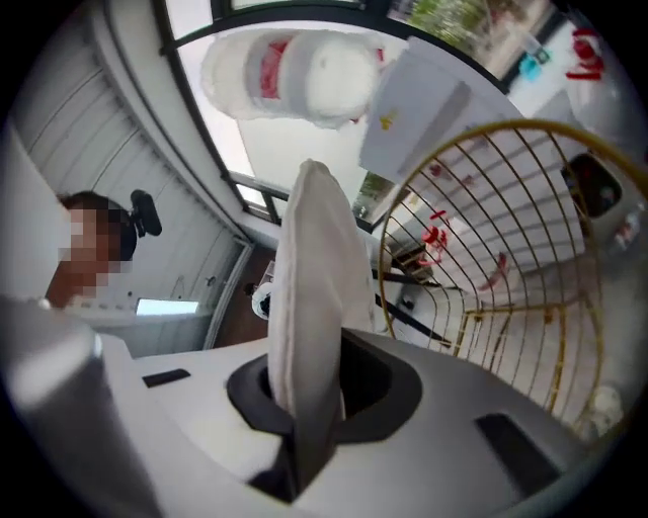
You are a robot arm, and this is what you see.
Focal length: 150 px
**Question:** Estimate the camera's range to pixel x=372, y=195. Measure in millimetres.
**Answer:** 1417

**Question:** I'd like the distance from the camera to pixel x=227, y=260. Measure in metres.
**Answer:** 3.182

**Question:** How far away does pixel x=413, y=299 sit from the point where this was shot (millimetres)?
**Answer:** 1159

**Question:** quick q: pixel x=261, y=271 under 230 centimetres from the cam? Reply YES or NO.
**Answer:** NO

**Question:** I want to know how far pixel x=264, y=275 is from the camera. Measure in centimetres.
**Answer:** 329.2

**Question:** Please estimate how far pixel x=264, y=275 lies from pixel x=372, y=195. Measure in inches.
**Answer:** 112.4

